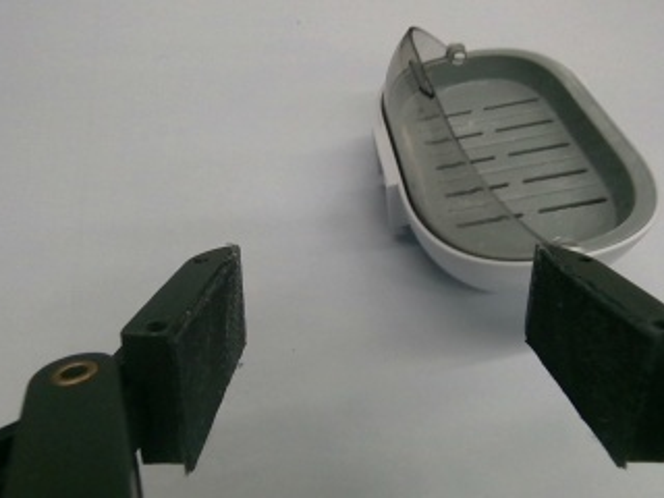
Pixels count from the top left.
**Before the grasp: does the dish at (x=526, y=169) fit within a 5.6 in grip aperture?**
Yes.

